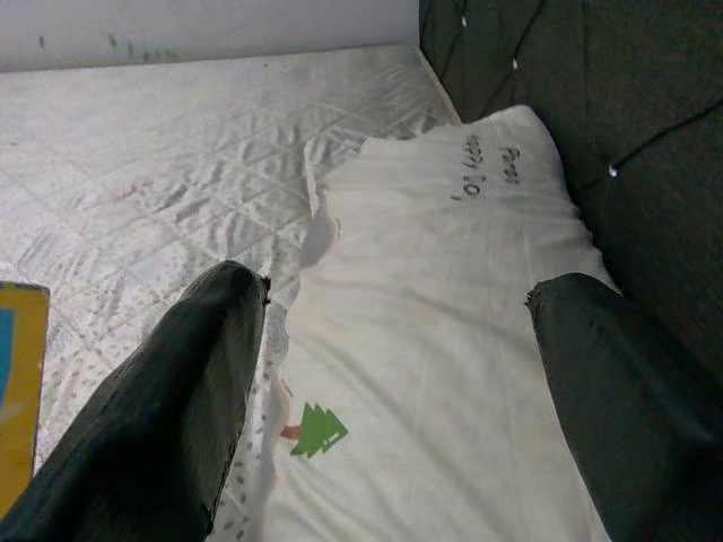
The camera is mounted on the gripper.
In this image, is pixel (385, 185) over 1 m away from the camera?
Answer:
No
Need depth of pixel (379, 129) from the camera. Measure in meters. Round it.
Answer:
About 0.92 m.
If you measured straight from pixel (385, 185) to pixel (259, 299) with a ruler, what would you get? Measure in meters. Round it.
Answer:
About 0.40 m apart.
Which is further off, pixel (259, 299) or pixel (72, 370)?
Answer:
pixel (72, 370)
